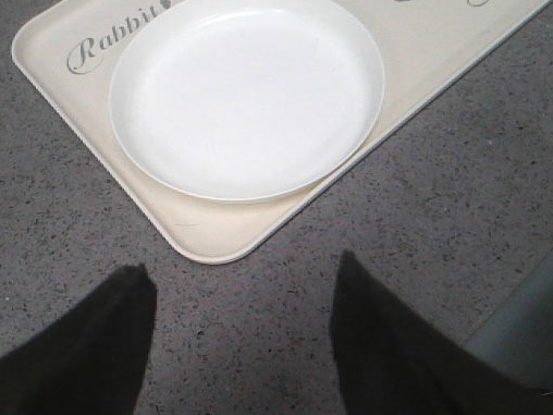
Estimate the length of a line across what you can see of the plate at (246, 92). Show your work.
Physical size ≈ 18.2 cm
Edge pixels: (110, 93), (382, 93)
Size in pixels = 382 − 110 = 272 px
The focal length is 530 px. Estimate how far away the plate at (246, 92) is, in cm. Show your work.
Depth = focal length × physical size / size in pixels = 530 × 18.2 / 272 = 35.5 cm
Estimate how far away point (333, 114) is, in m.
0.35
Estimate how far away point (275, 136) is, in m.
0.35
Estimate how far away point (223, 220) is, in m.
0.33
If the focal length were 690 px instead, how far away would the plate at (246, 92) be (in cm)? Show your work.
Depth = focal length × physical size / size in pixels = 690 × 18.2 / 272 = 46.2 cm
